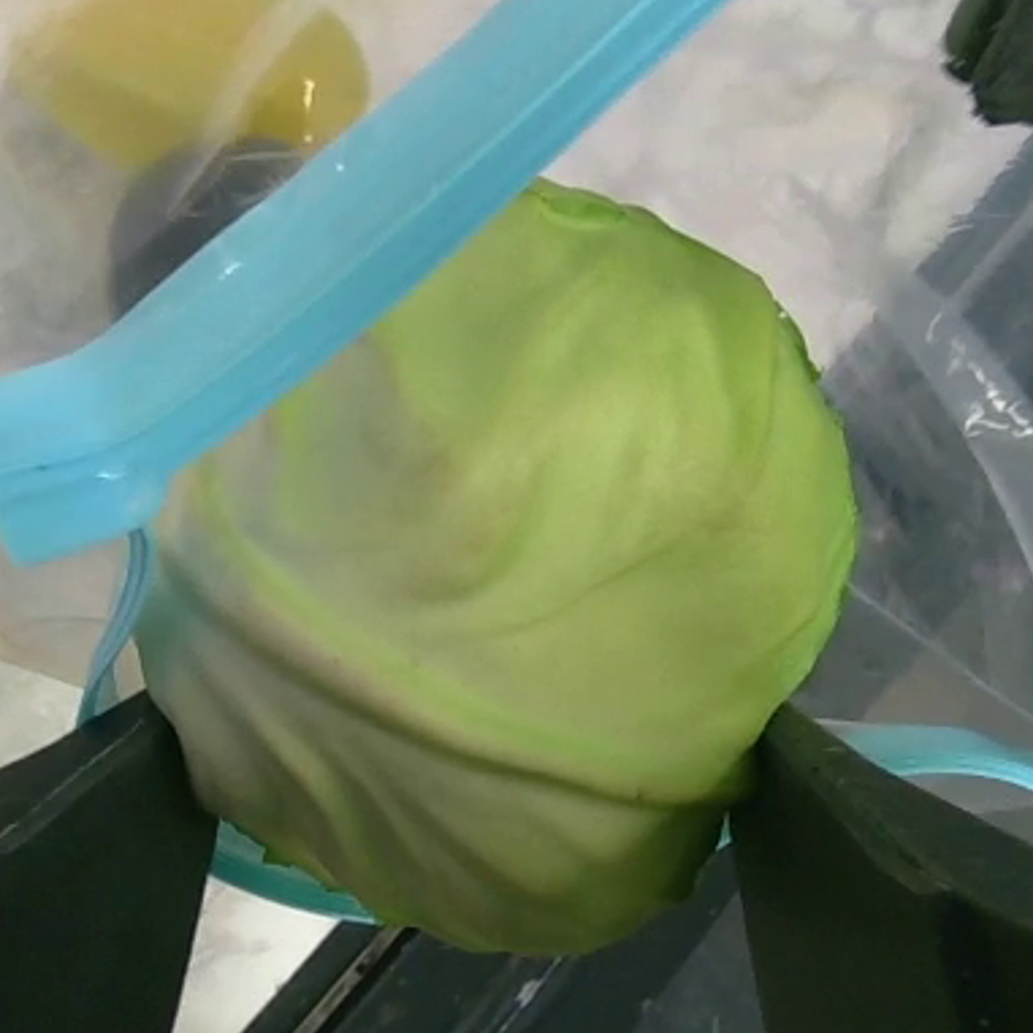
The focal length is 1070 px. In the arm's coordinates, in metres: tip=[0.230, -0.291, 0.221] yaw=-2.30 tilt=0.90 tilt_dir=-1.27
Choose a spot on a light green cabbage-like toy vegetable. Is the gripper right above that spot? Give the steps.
Light green cabbage-like toy vegetable: at (508, 603)
Spot straight below the gripper: (468, 708)
Gap right in the image ≈ -0.018 m (measured in the arm's xy plane; from this camera angle, the point appears right of the landing spot)
Gap up in the image ≈ 0.022 m
Image right, in the arm's axes = (cos(yaw), sin(yaw)) = (cos(-2.30), sin(-2.30)) = (-0.666, -0.746)
Image up, in the arm's axes = (-sin(yaw), cos(yaw)) = (0.746, -0.666)
Move = gap right × image right + gap up × image up = -0.018 × (-0.666, -0.746) + 0.022 × (0.746, -0.666) = (0.028, -0.001) m
Goal = tip + move = (0.230, -0.291) + (0.028, -0.001) = (0.258, -0.292) m
Length of the move = √(0.028² + (-0.001)²) = 0.028 m
Lined up (within 0.02 m)? 0.028 ≥ 0.02, so no
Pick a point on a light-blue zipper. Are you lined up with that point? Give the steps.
Light-blue zipper: at (318, 223)
Spot straight below the gripper: (468, 708)
Gap right in the image ≈ -0.040 m
Gap up in the image ≈ 0.055 m
Image right, in the arm's axes = (cos(yaw), sin(yaw)) = (cos(-2.30), sin(-2.30)) = (-0.666, -0.746)
Image up, in the arm's axes = (-sin(yaw), cos(yaw)) = (0.746, -0.666)
Move = gap right × image right + gap up × image up = -0.040 × (-0.666, -0.746) + 0.055 × (0.746, -0.666) = (0.068, -0.007) m
Goal = tip + move = (0.230, -0.291) + (0.068, -0.007) = (0.298, -0.298) m
Length of the move = √(0.068² + (-0.007)²) = 0.068 m
Lined up (within 0.02 m)? 0.068 ≥ 0.02, so no
